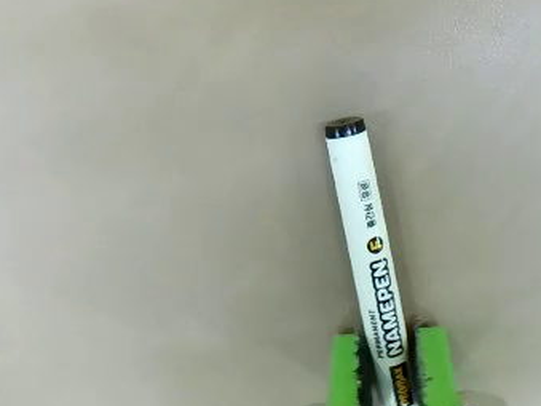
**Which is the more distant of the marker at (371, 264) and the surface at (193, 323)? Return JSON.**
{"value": "surface at (193, 323)"}

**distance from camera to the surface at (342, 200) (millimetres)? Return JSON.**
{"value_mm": 136}

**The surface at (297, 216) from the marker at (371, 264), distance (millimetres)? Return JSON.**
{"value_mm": 23}

